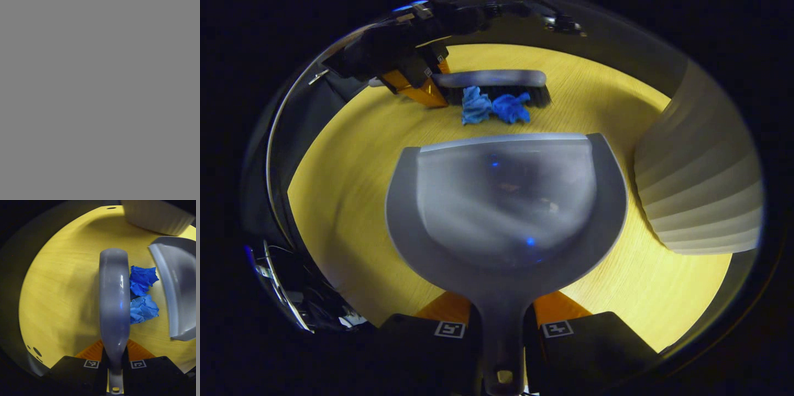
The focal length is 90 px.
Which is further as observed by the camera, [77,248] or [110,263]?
[77,248]

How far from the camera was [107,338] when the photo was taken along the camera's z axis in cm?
9.6

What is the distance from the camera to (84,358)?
79 mm

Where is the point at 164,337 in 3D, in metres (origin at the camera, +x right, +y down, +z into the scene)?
(0.128, 0.094, 0.120)

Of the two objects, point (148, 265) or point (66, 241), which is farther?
point (66, 241)

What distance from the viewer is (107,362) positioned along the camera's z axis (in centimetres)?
7.7

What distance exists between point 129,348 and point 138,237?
255 mm

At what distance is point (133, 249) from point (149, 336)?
203 mm

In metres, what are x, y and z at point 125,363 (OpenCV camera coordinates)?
(0.025, 0.082, 0.066)

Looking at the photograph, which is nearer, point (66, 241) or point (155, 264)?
point (155, 264)

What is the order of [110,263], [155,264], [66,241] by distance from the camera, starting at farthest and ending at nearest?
[66,241], [155,264], [110,263]

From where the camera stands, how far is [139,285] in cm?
11.4

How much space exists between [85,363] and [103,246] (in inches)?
8.77

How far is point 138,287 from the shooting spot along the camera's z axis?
0.114 meters

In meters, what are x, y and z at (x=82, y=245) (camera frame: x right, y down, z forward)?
(-0.046, -0.144, 0.174)

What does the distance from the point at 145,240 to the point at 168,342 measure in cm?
27.3

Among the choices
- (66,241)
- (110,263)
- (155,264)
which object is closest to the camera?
(110,263)

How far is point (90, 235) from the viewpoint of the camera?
0.172 m

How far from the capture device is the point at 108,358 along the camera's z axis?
0.290 ft

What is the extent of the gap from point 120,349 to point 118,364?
30 millimetres

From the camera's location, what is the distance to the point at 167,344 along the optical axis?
116mm

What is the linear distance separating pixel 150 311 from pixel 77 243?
0.233m

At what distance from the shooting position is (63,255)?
0.184 m
